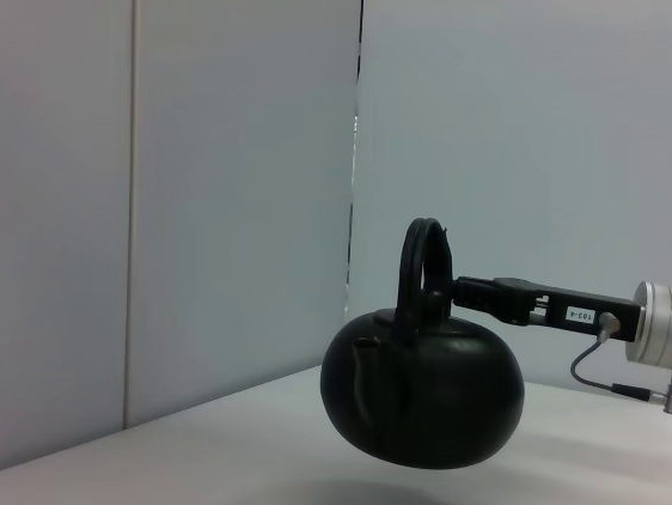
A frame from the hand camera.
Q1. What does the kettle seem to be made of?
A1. Dark metal

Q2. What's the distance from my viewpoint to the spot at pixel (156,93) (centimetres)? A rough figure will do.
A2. 64cm.

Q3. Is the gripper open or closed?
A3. The gripper looks closed on the kettle.

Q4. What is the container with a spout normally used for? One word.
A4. Pouring

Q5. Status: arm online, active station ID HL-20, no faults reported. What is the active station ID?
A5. HL-20

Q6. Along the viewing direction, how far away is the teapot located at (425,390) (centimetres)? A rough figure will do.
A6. 41cm.

